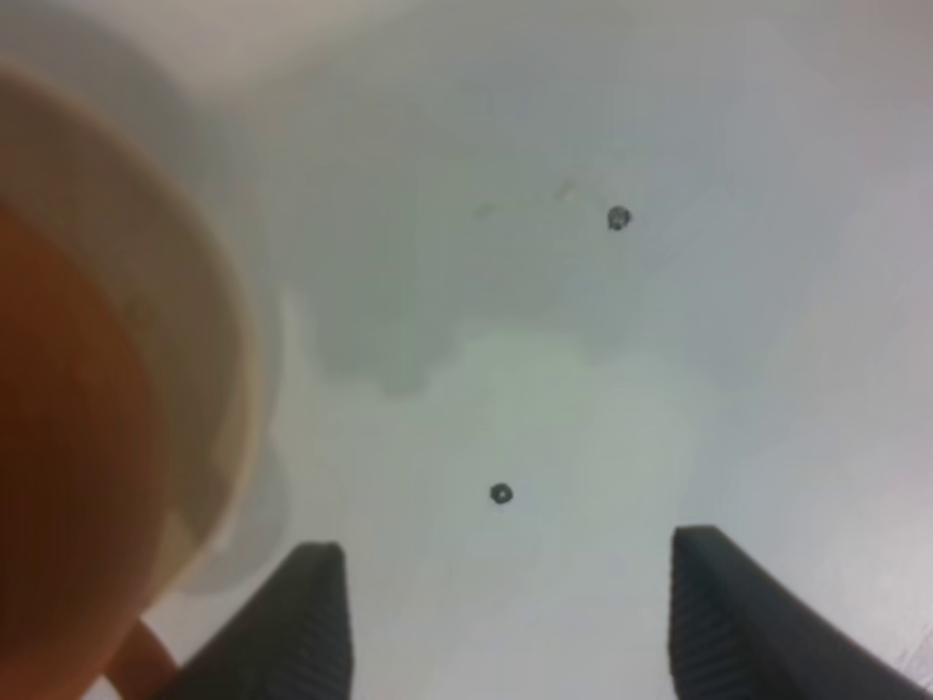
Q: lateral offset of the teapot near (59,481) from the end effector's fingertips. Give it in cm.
About 7.2 cm left, I think.
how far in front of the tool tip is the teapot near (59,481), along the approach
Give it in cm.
3.7 cm along the approach axis.
